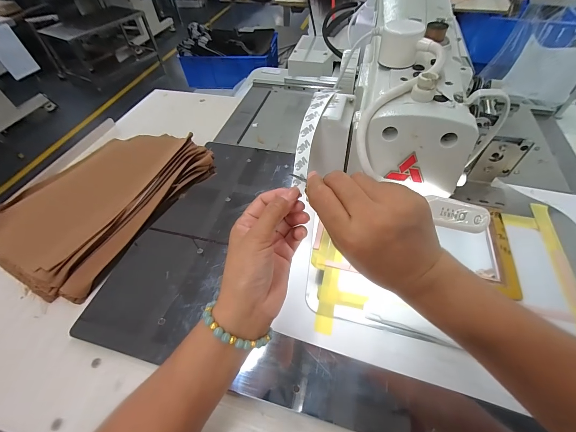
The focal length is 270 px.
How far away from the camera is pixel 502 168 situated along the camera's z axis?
471 millimetres

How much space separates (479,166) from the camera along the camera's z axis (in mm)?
482

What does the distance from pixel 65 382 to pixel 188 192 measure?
354mm

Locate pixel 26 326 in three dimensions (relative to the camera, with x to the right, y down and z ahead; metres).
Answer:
(-0.387, 0.164, 0.395)

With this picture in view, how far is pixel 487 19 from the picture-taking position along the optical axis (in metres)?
1.375

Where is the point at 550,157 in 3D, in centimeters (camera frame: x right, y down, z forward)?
(54.3, -12.2, 55.4)

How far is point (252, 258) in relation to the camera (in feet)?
0.745

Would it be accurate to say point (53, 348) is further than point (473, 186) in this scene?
No

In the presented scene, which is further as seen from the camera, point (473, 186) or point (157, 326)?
point (473, 186)

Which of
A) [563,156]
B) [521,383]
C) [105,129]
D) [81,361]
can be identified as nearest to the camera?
[521,383]

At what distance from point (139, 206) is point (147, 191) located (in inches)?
1.35

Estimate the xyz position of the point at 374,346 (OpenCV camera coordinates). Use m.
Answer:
(0.113, 0.170, 0.348)

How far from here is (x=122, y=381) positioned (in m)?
0.342

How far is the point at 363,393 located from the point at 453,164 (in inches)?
11.04

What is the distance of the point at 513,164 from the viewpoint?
46.3 centimetres

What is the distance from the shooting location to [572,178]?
0.572 meters

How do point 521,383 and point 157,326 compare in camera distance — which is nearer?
point 521,383

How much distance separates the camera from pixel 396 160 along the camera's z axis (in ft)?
0.860

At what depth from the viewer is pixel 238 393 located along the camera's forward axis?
1.078 ft

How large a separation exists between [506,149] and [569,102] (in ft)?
2.178

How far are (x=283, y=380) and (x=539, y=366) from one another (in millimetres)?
254

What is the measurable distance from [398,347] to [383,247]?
22.1 centimetres

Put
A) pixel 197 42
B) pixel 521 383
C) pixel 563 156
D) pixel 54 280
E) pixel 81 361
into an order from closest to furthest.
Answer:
pixel 521 383 < pixel 81 361 < pixel 54 280 < pixel 563 156 < pixel 197 42
